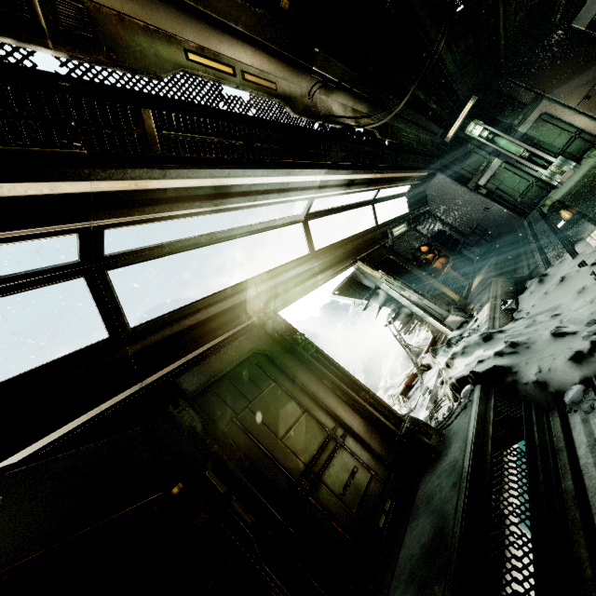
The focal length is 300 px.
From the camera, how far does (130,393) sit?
2.84 m

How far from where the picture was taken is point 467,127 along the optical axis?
11891 millimetres

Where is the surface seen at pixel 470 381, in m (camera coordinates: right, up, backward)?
(2.18, -1.05, -3.76)

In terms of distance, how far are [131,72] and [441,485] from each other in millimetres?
4465

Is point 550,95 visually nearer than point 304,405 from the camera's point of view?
No

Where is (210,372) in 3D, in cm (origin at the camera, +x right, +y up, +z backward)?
(-99, -85, -338)

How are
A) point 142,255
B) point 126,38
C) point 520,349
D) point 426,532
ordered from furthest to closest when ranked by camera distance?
point 520,349, point 142,255, point 426,532, point 126,38

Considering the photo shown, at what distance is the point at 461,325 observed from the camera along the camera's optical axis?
6.30m

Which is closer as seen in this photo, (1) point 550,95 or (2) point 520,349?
(2) point 520,349

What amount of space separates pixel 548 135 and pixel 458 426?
13.0 metres

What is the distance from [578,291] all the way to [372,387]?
53.2 ft

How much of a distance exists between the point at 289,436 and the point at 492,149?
13.7 meters

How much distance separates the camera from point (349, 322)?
24.5m

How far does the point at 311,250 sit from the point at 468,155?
433 inches

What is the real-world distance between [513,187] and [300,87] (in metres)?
11.8

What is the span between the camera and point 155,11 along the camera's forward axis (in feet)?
7.89

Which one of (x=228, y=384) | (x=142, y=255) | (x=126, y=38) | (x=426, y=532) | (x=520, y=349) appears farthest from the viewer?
(x=520, y=349)

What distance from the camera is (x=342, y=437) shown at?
3.46 meters

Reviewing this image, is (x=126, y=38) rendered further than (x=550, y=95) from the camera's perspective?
No

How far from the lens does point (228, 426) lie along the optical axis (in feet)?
9.95

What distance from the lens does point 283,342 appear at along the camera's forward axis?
4.04 meters

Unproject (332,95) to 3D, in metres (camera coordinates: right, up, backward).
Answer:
(0.58, 3.35, -4.92)

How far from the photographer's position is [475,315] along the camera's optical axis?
6.14 m
